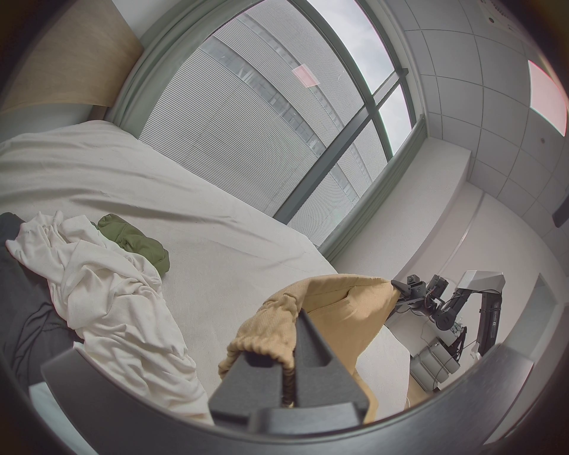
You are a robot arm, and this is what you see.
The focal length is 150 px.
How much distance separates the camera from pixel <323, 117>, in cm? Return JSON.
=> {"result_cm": 121.3}
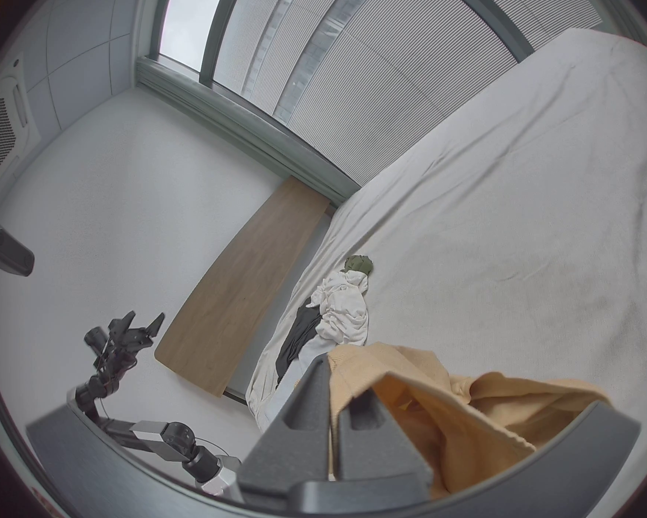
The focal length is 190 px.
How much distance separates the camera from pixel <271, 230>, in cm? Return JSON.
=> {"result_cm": 122.3}
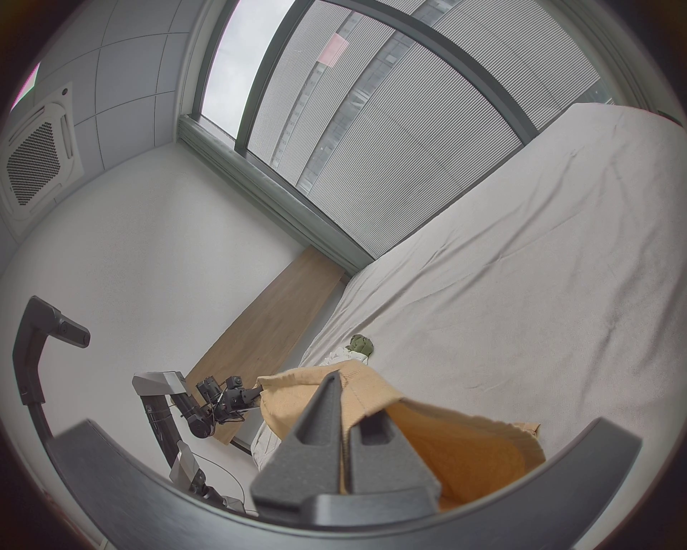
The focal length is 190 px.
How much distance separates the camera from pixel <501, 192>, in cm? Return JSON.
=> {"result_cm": 55.1}
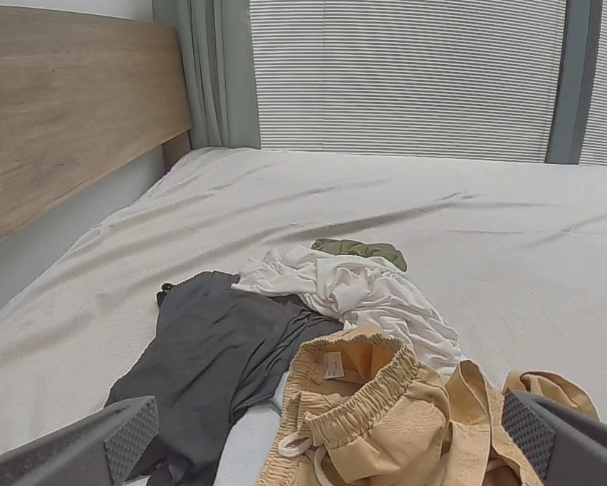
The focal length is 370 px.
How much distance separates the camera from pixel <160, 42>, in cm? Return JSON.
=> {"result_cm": 109.7}
